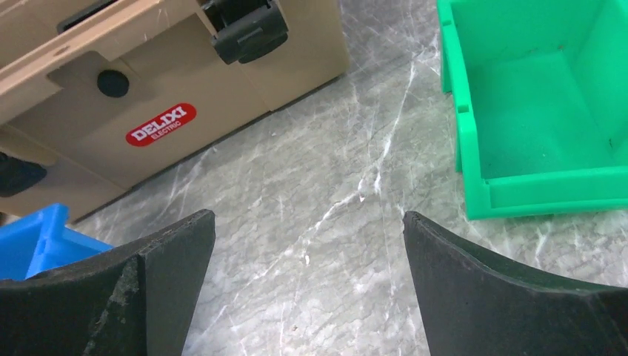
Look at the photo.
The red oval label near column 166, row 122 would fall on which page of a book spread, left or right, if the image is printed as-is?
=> left
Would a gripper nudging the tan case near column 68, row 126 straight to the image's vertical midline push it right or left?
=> right
